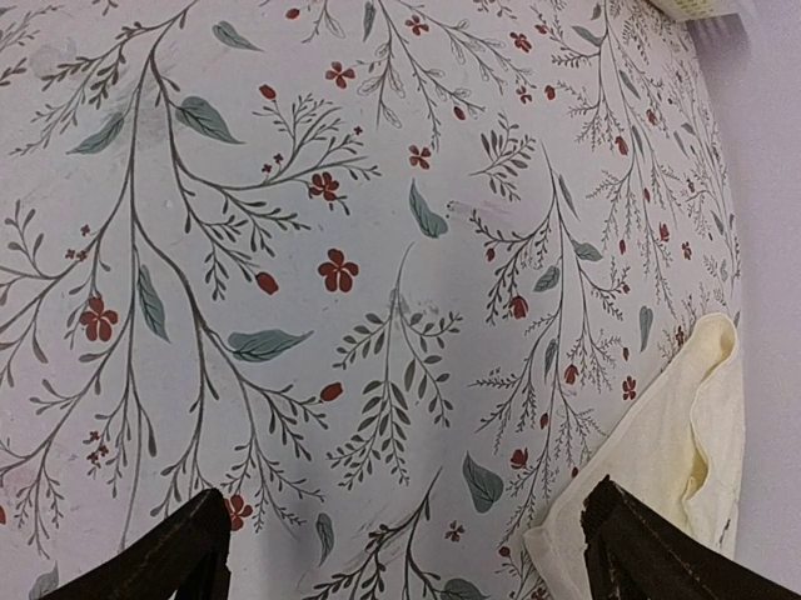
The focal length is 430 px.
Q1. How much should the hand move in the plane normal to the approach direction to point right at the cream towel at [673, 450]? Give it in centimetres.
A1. right 20.4 centimetres / down 12.9 centimetres

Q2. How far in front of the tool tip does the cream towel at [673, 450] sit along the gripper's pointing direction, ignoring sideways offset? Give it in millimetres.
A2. 125 millimetres

